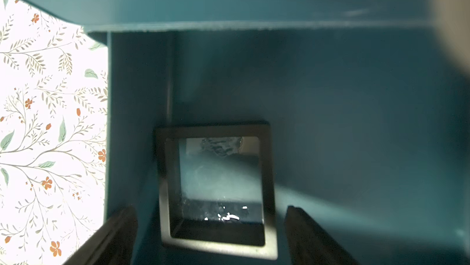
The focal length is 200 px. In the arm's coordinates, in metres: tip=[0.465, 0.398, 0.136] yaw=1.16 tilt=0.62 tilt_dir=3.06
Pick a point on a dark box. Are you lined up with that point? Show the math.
Dark box: at (217, 185)
Going straight down, the gripper lands at: (223, 197)
Gap right in the image ≈ -0.004 m
Gap up in the image ≈ 0.007 m
Image right, in the arm's axes = (cos(yaw), sin(yaw)) = (cos(1.16), sin(1.16)) = (0.399, 0.917)
Image up, in the arm's axes = (-sin(yaw), cos(yaw)) = (-0.917, 0.399)
Move = gap right × image right + gap up × image up = -0.004 × (0.399, 0.917) + 0.007 × (-0.917, 0.399) = (-0.008, -0.001) m
Target = tip + move = (0.465, 0.398) + (-0.008, -0.001) = (0.457, 0.397) m
Length of the move = √((-0.008)² + (-0.001)²) = 0.008 m
Lined up (within 0.02 m)? 0.008 < 0.02, so yes
